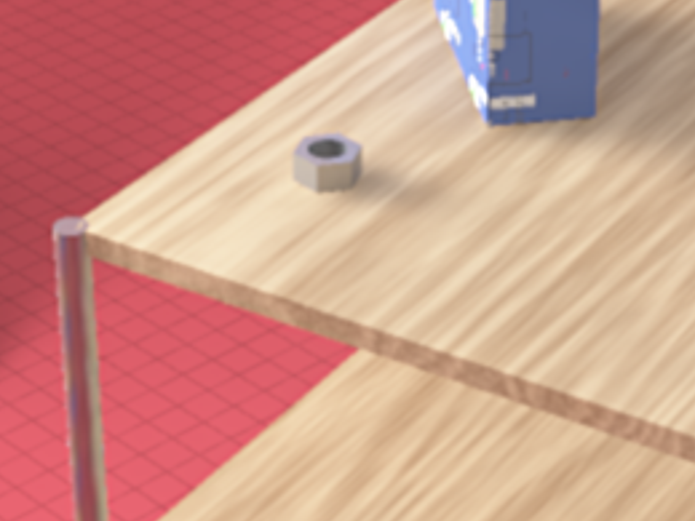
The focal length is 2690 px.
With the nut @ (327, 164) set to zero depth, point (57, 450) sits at 2071 mm.
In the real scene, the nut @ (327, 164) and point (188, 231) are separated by 49 mm, point to point.
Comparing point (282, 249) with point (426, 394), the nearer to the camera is point (282, 249).
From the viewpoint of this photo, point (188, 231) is 818 mm away.
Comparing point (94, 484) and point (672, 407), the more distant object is point (94, 484).
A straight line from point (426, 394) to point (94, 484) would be 158 mm long.
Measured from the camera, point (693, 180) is 842 mm away.
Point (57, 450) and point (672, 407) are 2211 mm apart.
